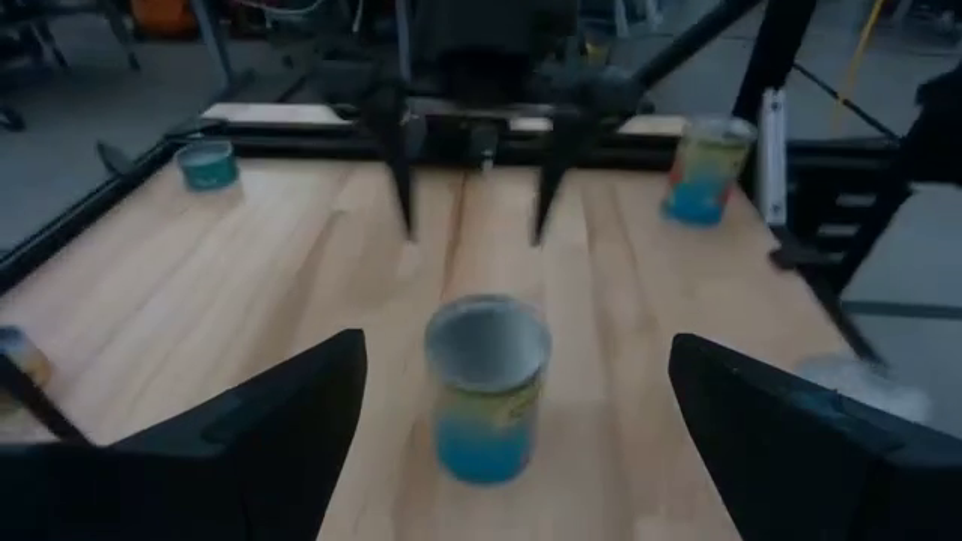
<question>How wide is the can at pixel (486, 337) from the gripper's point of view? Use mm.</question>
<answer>52 mm</answer>
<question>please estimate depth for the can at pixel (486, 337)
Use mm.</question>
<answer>267 mm</answer>
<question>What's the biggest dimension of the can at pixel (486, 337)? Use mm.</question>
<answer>112 mm</answer>
